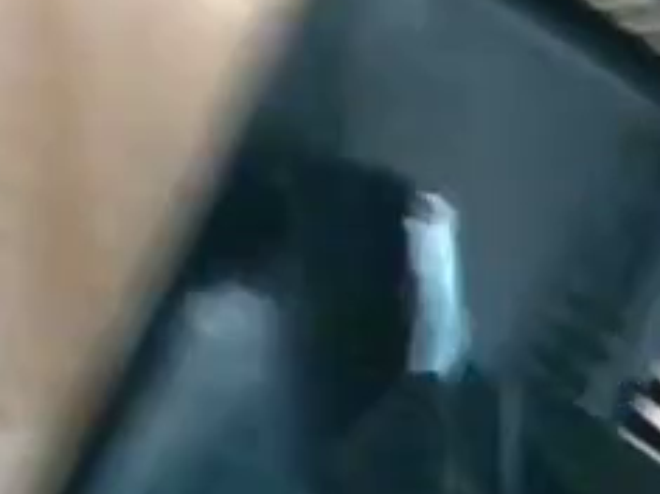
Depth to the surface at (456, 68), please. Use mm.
Estimated at 143 mm.
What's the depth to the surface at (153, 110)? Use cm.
Approximately 13.1 cm.
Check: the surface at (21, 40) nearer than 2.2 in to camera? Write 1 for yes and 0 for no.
0
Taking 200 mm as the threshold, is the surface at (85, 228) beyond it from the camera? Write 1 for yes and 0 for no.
0
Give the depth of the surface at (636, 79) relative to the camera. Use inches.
Roughly 6.0 in.
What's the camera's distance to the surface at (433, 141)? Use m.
Approximately 0.145 m.
